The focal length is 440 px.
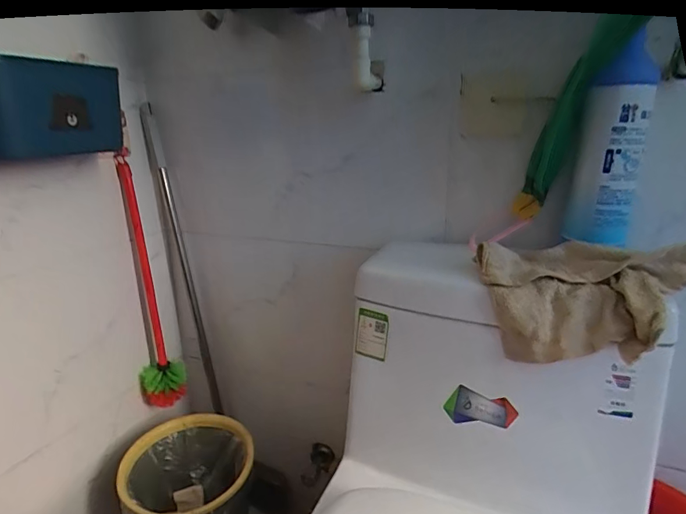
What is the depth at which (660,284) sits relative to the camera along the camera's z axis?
47.8 centimetres

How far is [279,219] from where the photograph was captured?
1.018m

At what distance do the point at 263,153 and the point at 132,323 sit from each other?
410 millimetres

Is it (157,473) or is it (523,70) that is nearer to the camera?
(523,70)

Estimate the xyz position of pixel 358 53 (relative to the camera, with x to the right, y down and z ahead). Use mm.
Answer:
(22, -282, 612)

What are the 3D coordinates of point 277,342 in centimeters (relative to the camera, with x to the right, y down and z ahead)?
(-14.3, 18.7, 96.4)

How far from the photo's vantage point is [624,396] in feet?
1.568

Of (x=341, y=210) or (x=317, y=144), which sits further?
(x=341, y=210)

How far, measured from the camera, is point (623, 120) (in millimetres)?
503

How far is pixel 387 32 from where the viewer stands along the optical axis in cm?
60.4

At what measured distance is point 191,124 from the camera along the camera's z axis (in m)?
0.858

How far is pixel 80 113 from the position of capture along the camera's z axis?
2.116 feet

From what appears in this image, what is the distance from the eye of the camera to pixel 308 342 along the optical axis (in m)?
0.947

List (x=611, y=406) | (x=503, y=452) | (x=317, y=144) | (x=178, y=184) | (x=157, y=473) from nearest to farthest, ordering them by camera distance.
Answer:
(x=611, y=406) < (x=503, y=452) < (x=317, y=144) < (x=157, y=473) < (x=178, y=184)

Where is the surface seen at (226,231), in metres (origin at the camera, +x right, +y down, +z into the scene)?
(-0.230, -0.051, 0.876)

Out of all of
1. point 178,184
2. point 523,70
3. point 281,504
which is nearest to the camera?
point 523,70

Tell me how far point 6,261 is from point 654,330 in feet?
2.777

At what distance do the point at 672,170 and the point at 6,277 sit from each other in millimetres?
963

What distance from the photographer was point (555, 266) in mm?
524

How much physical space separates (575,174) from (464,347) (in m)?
0.273

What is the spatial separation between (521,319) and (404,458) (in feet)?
0.858

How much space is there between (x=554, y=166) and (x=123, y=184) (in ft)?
2.455
